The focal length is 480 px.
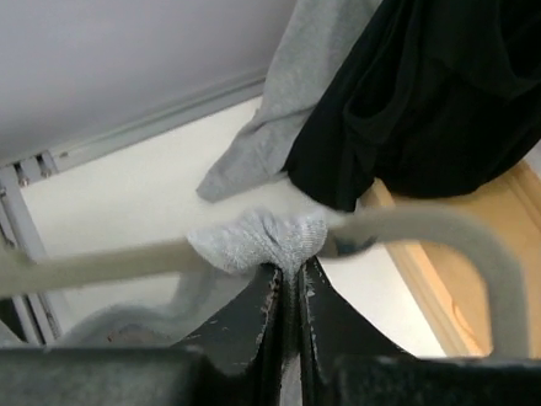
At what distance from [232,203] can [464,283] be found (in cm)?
31.7

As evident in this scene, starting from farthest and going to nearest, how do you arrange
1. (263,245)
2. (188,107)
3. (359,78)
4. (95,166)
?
(188,107), (95,166), (359,78), (263,245)

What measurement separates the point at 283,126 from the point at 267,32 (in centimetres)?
22.4

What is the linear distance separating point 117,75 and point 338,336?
0.695 m

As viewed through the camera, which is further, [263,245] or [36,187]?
[36,187]

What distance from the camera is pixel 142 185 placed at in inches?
25.98

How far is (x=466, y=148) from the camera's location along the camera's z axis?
583mm

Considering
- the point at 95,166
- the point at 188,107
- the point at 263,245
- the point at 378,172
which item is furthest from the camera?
the point at 188,107

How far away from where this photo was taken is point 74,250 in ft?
1.973

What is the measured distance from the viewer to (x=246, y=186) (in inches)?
25.85

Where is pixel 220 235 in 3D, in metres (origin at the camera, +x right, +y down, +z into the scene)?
(-0.014, 0.009, 0.135)

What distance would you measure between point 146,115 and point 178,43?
120 mm

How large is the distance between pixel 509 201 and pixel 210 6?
1.699ft

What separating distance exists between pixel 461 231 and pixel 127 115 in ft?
2.260

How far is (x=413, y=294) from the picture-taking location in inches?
23.20

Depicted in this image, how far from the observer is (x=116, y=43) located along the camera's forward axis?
2.174ft

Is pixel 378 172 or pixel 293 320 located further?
pixel 378 172

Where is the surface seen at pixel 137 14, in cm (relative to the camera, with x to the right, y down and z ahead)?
(-17.8, -25.2, 64.6)

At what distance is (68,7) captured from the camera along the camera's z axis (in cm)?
59.1

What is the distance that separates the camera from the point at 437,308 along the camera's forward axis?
0.547m

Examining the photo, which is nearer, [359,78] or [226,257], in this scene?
[226,257]

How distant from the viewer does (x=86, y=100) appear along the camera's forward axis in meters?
0.707

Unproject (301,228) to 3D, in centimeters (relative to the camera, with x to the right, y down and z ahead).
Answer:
(0.9, 0.7, 13.4)
